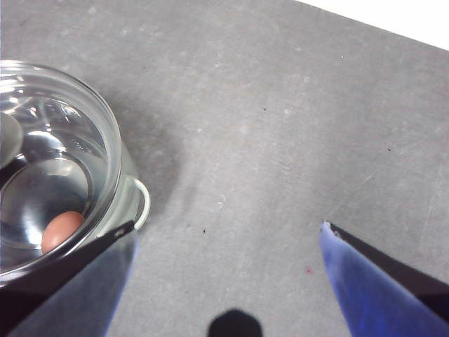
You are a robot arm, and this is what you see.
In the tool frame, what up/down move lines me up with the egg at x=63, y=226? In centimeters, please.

down 12.3

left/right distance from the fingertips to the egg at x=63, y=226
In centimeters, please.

left 19.1

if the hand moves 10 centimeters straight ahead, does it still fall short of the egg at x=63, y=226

Yes.

